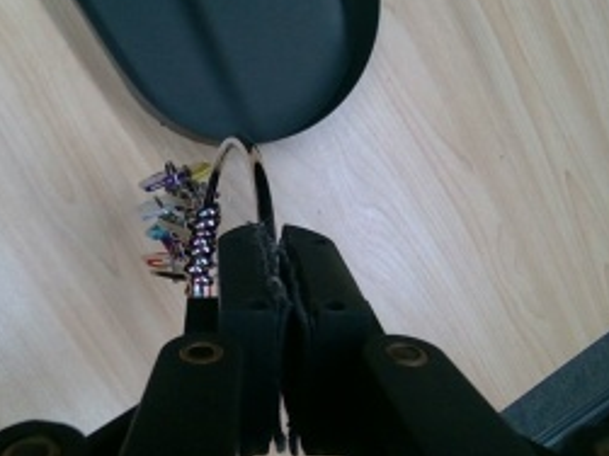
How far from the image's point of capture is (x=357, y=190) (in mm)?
347

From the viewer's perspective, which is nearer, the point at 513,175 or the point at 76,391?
the point at 76,391

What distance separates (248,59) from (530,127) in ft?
0.66

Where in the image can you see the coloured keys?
(171, 221)

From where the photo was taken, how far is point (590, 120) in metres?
0.40

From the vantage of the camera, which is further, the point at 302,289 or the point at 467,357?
the point at 467,357

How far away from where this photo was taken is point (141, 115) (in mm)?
298

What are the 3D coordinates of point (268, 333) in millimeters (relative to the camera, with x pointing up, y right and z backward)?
(-16, -6, -81)

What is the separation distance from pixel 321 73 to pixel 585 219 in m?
0.22

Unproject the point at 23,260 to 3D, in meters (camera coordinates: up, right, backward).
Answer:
(-0.018, -0.160, -0.281)

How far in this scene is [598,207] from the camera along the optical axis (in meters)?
0.41

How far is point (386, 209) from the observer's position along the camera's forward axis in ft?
1.16

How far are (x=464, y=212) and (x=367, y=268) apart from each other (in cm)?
7.8

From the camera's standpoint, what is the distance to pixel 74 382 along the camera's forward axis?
0.29 m

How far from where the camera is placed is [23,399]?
28.4 cm

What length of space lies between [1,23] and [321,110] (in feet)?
0.62

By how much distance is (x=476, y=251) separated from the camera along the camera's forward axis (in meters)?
0.38

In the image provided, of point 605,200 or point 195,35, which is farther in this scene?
point 605,200

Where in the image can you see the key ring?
[248, 168]
